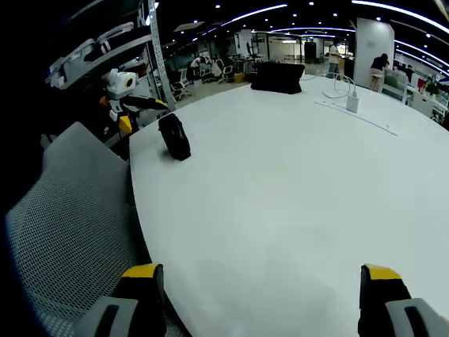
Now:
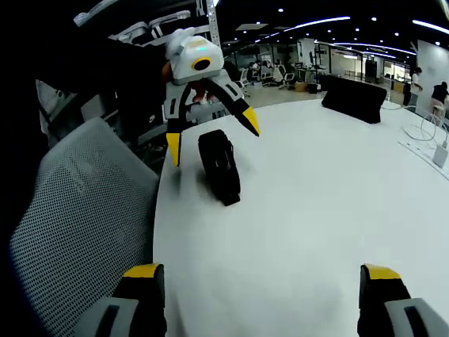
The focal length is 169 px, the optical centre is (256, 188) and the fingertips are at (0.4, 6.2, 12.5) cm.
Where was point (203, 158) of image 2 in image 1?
[162, 133]
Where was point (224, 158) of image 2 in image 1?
[177, 128]
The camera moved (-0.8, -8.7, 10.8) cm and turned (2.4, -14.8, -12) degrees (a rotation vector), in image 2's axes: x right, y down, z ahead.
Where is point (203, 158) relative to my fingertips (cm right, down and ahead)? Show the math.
In image 1: (162, 133)
Lens distortion: too large to triangulate
Depth by eye ≈ 22.6 cm
Right of the camera ≈ -7.5 cm
Down from the camera ≈ -4.3 cm
Offset = (right, down, depth) - fingertips = (-7.5, -4.3, 22.6) - (0.4, 6.2, 12.5) = (-7.9, -10.5, 10.1) cm
If I closed now, would that point be between the fingertips? no
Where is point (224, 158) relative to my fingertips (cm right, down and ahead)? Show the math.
In image 1: (177, 128)
Lens distortion: too large to triangulate
Depth by eye ≈ 21.8 cm
Right of the camera = (x - centre x) · depth / focal length = (224 - 256) · 21.8 / 169 = -4.1 cm
Down from the camera = (y - centre y) · depth / focal length = (158 - 188) · 21.8 / 169 = -3.9 cm
Offset = (right, down, depth) - fingertips = (-4.1, -3.9, 21.8) - (0.4, 6.2, 12.5) = (-4.5, -10.1, 9.3) cm
If I closed now, would that point be between the fingertips? no
